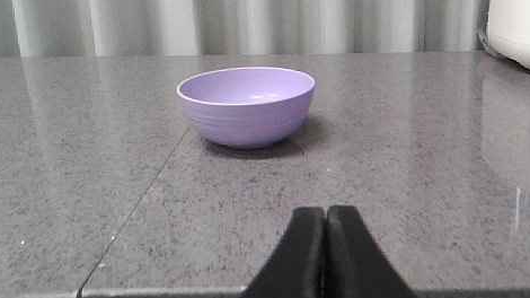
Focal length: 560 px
Along the line the hand is pointing, how far ahead of the fingertips does the lilac bowl lie? Answer in millimetres. No need to be exact. Spell it out. three hundred fifty-six millimetres
how much to nudge the hand left or right for the lilac bowl
Answer in millimetres. No need to be exact. Spell it out. left sixty-eight millimetres
